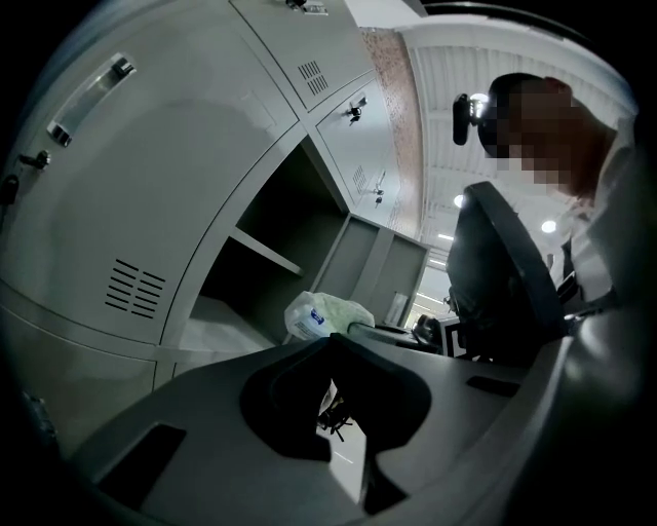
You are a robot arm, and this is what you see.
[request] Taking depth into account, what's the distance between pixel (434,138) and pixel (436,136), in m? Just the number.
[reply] 0.085
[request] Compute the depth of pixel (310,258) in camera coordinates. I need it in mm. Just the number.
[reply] 443
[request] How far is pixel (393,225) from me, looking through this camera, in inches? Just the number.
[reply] 92.4
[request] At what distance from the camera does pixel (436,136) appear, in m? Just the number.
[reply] 2.487
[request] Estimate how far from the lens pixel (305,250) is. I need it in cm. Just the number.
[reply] 46.3
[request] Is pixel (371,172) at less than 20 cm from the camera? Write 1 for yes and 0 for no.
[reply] 0
